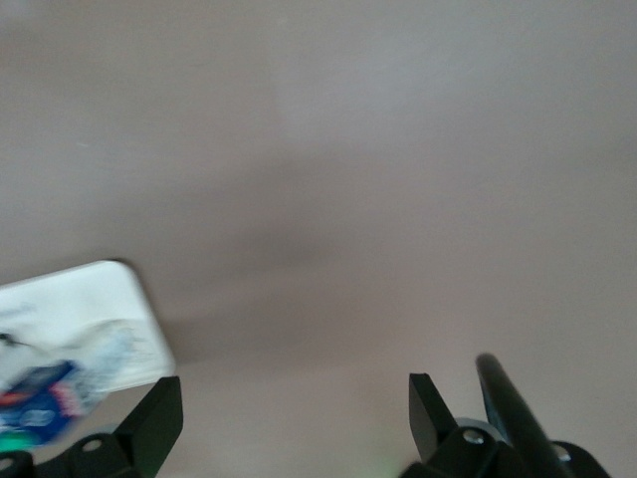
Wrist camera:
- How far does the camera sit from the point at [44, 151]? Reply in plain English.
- In this image, the depth of the point at [44, 151] is roughly 0.550m.
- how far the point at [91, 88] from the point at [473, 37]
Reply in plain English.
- Measured in 3D, the distance from the point at [91, 88] to the point at [473, 37] is 0.511m.
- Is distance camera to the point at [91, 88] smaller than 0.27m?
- no
